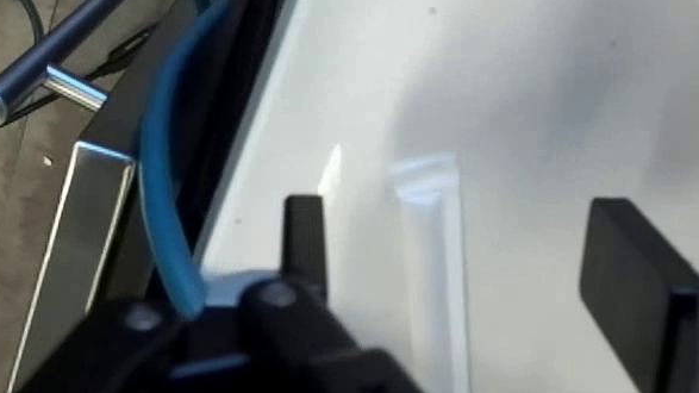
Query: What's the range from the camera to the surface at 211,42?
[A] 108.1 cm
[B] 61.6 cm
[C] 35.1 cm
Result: [C] 35.1 cm
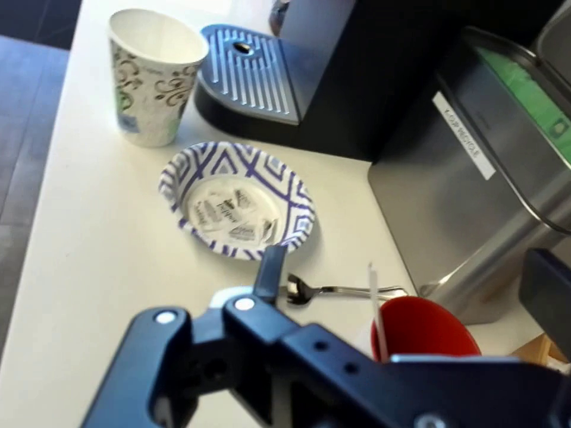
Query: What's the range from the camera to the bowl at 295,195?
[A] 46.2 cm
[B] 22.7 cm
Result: [A] 46.2 cm
